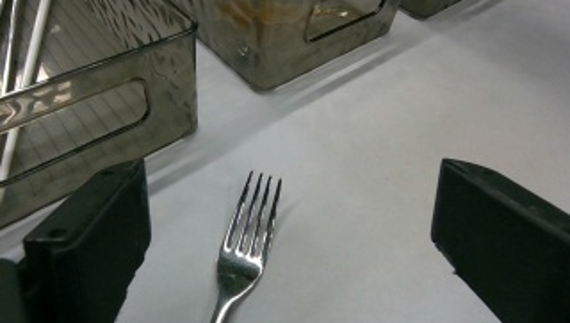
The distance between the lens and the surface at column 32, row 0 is 30.6 cm.
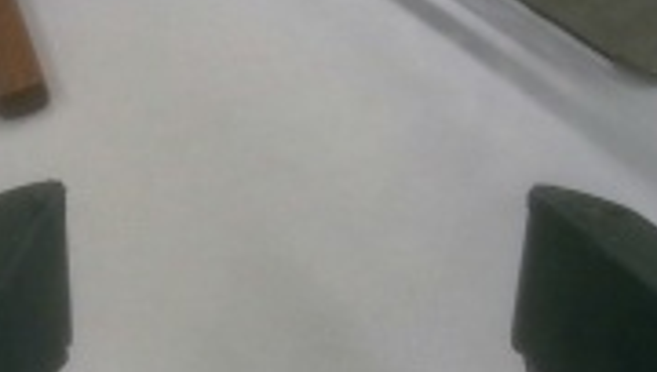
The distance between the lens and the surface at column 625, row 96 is 22.3 cm.
